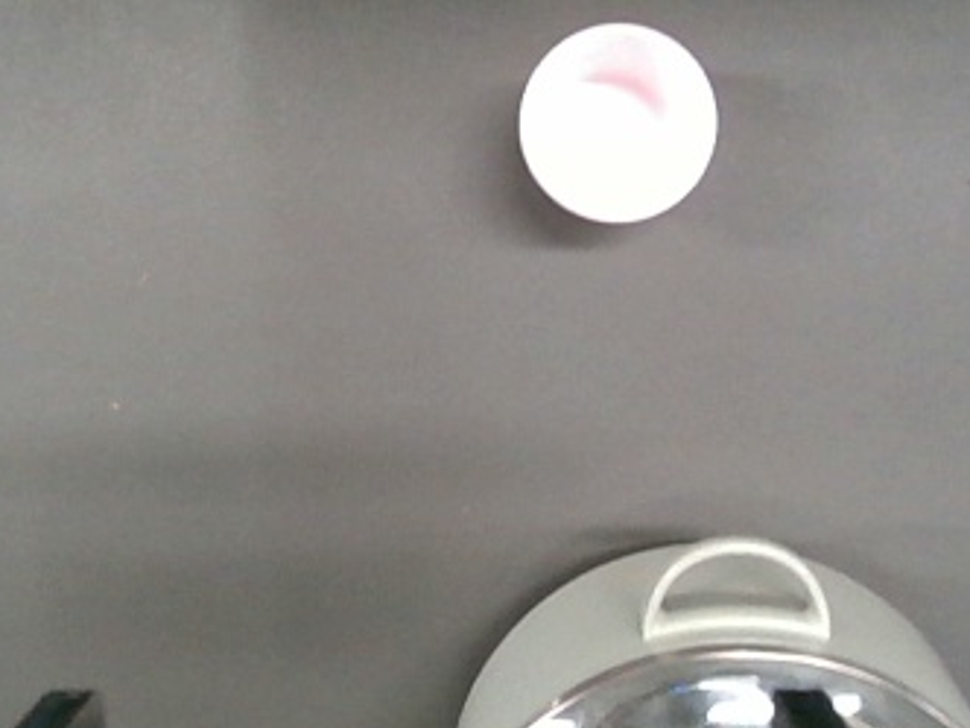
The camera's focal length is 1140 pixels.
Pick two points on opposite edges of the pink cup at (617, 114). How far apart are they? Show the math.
Real span ≈ 8.2 cm
Edges: (617, 24), (617, 223)
Span in pixels = 223 - 24 = 199 px
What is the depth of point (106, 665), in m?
0.58
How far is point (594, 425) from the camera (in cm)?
54.9
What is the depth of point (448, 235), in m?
0.54
